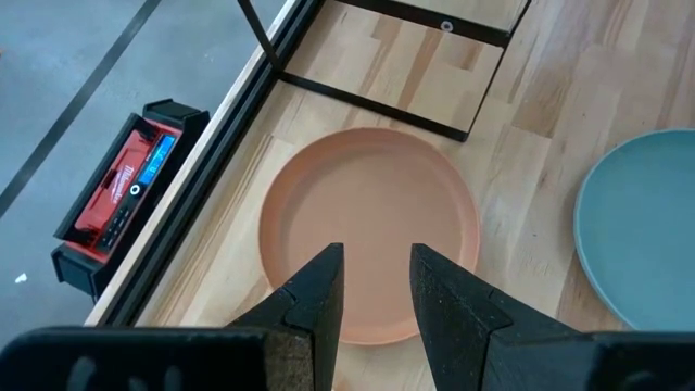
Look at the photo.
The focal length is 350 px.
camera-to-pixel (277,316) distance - 0.06 m.
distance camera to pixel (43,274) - 1.28 m.
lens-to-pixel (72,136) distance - 1.46 m.
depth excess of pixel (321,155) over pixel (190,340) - 0.30 m.
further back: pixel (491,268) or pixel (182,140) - Pixel (182,140).
